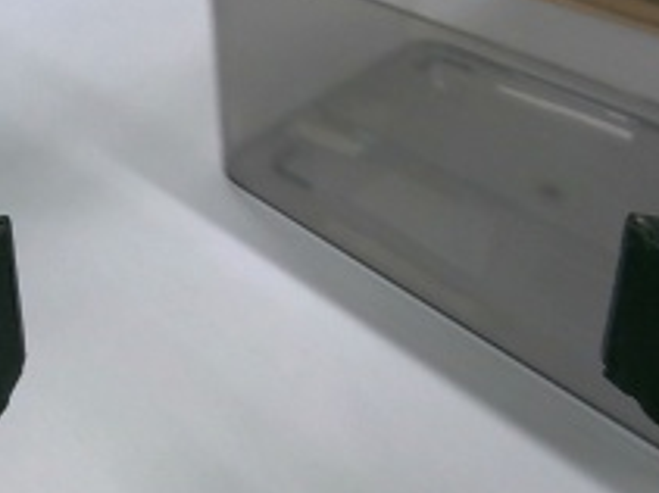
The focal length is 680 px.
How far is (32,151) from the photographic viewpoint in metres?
0.280

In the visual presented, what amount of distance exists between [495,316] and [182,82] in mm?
194

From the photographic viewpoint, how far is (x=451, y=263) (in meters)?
0.215

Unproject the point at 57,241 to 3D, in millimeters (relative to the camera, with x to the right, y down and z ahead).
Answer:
(-101, -2, 243)

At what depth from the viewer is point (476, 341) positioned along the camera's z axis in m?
0.224

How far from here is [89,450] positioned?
187 mm

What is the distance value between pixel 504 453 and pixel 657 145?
0.091 m

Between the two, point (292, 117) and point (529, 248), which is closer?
point (529, 248)

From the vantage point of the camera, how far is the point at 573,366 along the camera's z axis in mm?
206

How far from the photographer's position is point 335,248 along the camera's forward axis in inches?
9.81

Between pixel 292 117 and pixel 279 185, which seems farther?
pixel 279 185

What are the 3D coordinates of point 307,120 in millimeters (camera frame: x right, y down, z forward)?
(-8, -42, 222)

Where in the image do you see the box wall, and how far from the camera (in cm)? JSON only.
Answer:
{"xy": [466, 157], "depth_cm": 19.0}

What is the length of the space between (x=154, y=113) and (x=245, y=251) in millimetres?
100

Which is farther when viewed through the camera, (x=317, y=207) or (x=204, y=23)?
(x=204, y=23)

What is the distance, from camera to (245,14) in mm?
214

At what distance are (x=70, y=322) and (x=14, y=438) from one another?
0.139 feet

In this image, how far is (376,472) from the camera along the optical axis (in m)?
0.190
